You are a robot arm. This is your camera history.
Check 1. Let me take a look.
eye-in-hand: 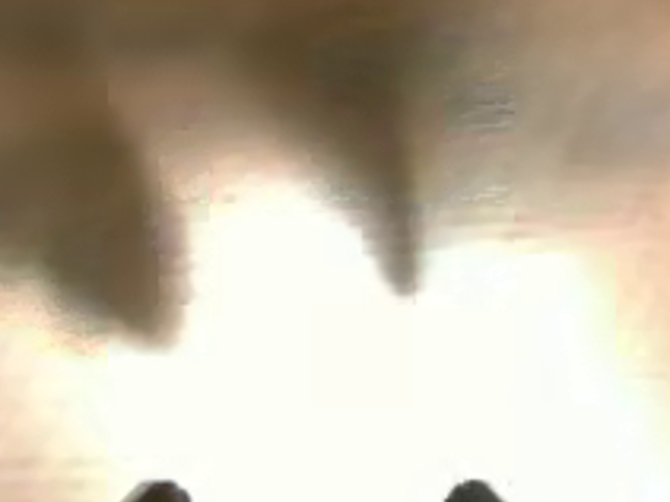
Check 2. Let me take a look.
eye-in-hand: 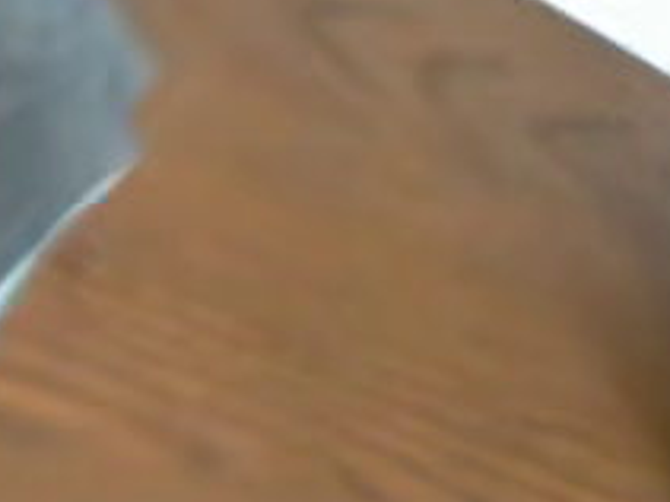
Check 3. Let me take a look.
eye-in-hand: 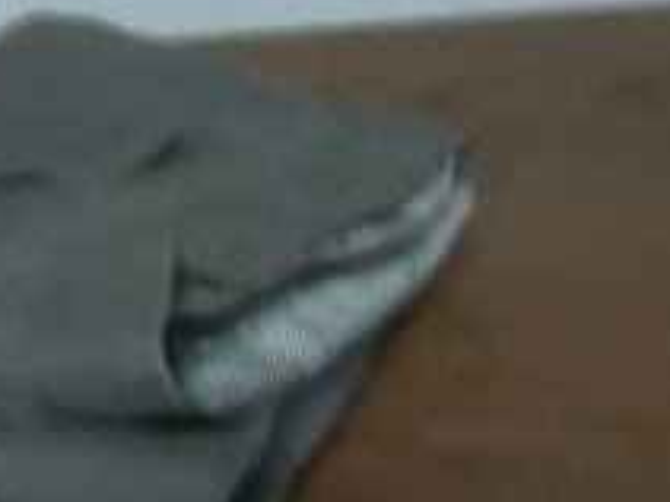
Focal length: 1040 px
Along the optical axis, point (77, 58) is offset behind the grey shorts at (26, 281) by 183 millimeters.
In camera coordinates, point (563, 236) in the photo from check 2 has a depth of 658 millimeters.
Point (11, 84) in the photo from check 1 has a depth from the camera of 98 millimeters.
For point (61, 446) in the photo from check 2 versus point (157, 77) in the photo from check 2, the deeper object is point (157, 77) in the photo from check 2.
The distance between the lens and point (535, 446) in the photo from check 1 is 122 millimeters.
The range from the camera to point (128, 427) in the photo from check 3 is 269 millimeters.
